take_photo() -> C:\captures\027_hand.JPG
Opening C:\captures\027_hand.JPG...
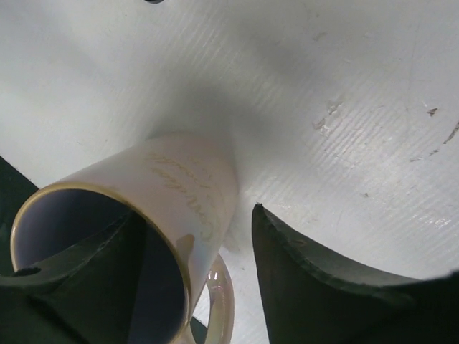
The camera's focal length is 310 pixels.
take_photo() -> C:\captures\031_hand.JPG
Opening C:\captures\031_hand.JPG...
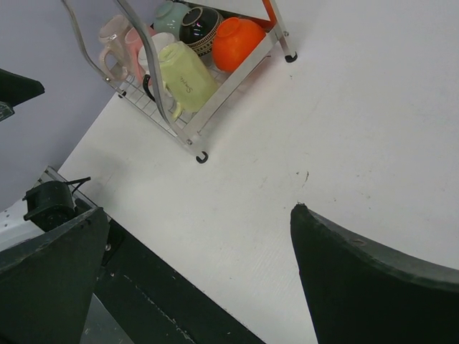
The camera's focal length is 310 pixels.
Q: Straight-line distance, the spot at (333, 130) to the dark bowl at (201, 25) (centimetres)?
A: 34.7 centimetres
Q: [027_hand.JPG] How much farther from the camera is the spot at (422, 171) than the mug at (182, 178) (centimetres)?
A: 4.8 centimetres
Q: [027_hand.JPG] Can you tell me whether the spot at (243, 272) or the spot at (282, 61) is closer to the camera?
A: the spot at (282, 61)
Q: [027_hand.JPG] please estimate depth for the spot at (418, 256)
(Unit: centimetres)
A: 21.4 centimetres
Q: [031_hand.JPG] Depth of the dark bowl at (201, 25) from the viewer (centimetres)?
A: 63.1 centimetres
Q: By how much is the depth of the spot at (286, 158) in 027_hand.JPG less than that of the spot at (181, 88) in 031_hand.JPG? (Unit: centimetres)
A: 32.1 centimetres
